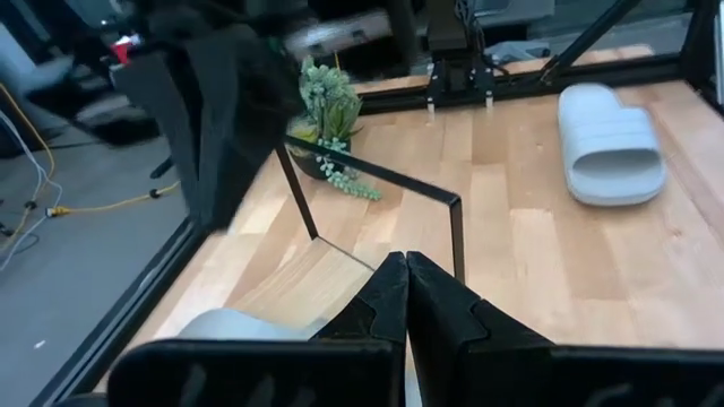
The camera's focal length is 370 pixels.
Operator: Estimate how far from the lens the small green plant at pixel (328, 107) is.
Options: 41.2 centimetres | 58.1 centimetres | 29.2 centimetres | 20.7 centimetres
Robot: 58.1 centimetres
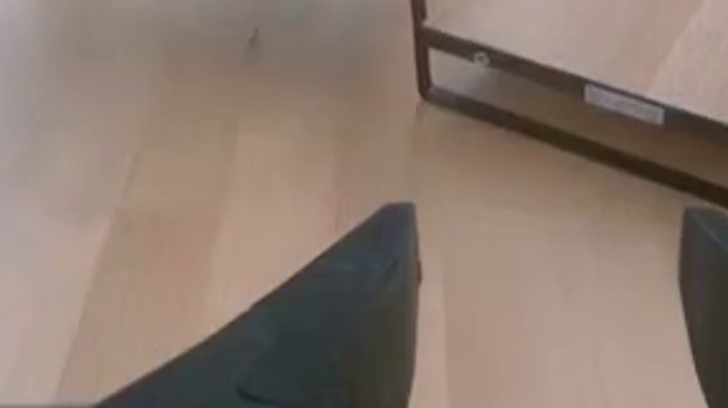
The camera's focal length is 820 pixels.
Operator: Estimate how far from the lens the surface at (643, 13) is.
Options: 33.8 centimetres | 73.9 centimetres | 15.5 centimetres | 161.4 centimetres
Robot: 33.8 centimetres
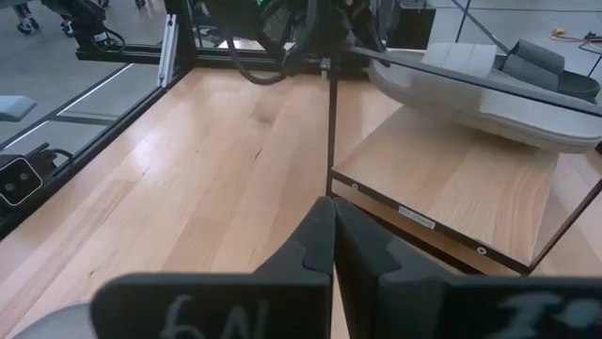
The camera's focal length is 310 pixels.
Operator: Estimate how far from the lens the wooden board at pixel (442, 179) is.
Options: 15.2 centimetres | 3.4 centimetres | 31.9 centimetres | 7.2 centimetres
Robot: 31.9 centimetres
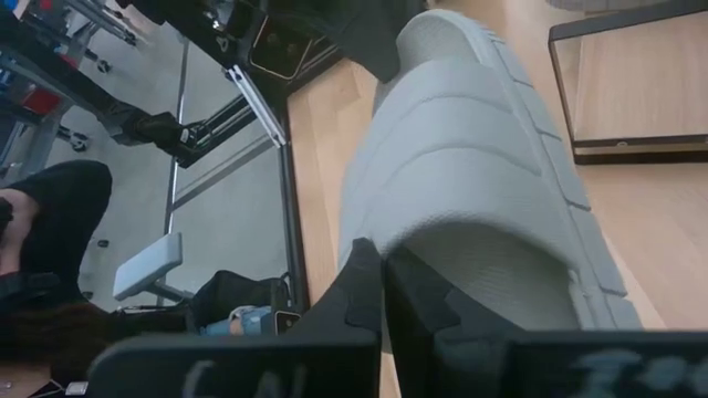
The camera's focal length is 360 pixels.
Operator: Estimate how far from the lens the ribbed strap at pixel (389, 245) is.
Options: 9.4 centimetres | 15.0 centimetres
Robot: 9.4 centimetres
